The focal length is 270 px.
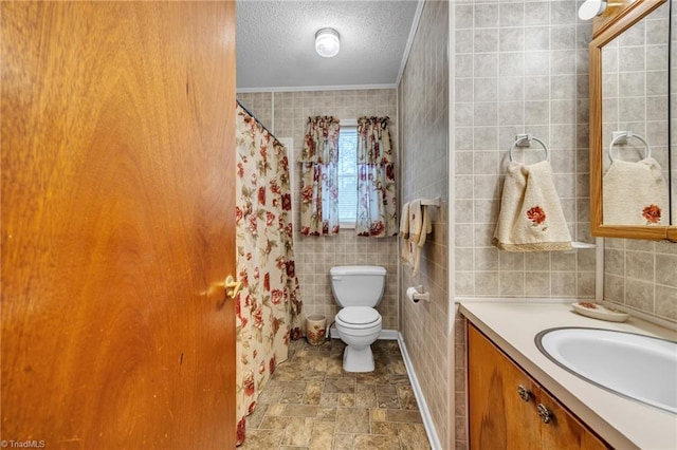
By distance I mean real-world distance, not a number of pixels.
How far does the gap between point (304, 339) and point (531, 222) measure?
2.06 metres

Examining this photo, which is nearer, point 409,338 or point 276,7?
point 276,7

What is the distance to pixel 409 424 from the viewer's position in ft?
4.74

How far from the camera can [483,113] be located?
1131 millimetres

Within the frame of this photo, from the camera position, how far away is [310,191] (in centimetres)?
250

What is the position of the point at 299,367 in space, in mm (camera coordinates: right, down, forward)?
(-291, 1074, 2012)

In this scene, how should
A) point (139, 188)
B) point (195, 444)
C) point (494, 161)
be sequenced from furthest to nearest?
point (494, 161), point (195, 444), point (139, 188)

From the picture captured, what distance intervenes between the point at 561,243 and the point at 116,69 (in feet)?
4.57

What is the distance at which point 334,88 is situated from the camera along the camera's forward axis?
2494 millimetres

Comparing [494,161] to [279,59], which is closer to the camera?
[494,161]

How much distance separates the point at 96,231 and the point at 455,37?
1390 millimetres

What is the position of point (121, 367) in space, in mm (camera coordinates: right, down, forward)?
(-383, 250, 469)

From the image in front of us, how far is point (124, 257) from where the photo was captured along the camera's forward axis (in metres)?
0.47

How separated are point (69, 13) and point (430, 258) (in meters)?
1.47

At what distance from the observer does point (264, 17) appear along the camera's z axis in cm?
168

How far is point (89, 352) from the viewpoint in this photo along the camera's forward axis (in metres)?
0.41

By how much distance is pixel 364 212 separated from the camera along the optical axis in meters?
2.45

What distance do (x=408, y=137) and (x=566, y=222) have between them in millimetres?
1197

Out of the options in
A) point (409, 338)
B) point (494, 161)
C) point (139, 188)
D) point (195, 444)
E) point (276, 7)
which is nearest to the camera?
point (139, 188)

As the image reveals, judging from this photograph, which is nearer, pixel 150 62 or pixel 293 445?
pixel 150 62

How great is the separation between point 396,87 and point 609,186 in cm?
191

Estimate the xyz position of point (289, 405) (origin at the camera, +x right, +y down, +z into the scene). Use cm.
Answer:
(-30, 109, 161)

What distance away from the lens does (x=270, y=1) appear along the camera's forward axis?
1.57 metres
